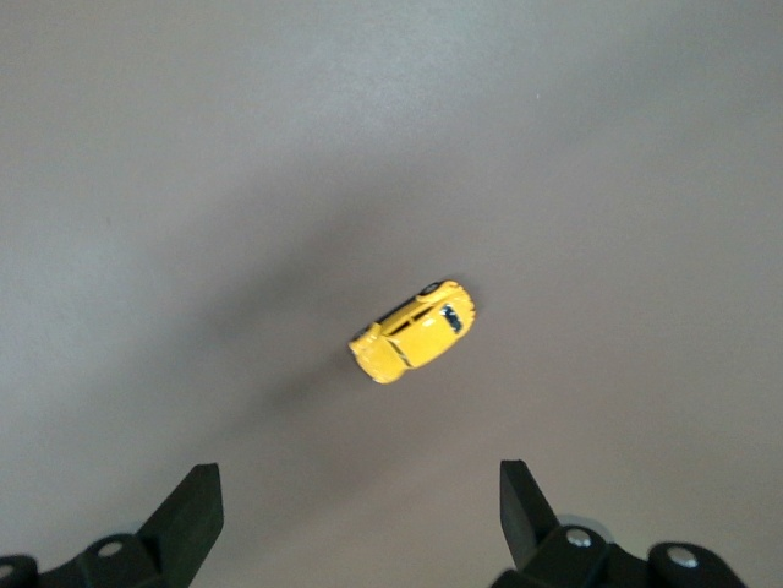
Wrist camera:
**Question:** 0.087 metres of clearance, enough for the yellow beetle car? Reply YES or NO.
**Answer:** YES.

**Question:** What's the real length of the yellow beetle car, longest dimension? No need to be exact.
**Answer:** Approximately 0.11 metres.

